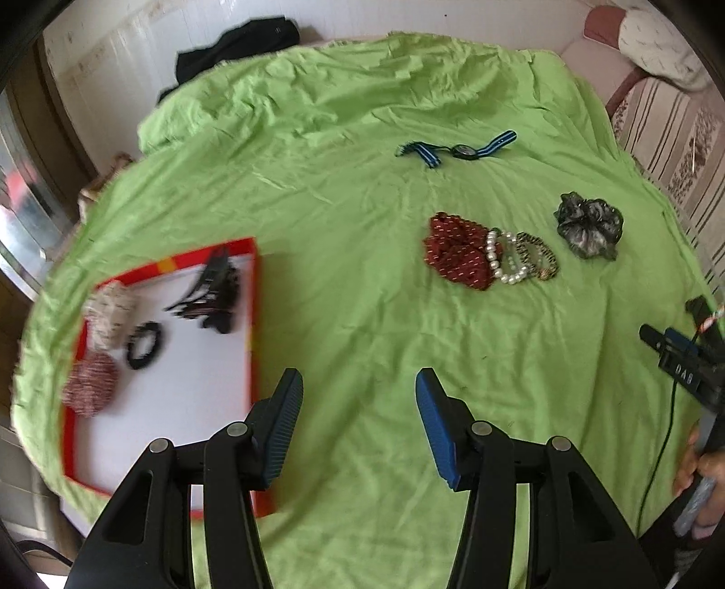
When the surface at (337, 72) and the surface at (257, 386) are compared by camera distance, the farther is the surface at (337, 72).
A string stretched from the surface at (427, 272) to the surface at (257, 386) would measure 18.8 centimeters.
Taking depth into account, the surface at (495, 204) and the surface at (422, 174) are 11.1 centimeters apart.
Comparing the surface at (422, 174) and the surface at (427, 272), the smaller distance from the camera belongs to the surface at (427, 272).
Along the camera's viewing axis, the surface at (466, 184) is 34.6 centimeters out.
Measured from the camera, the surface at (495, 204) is 32.4 centimeters away.
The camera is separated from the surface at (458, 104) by 39.8 centimeters.
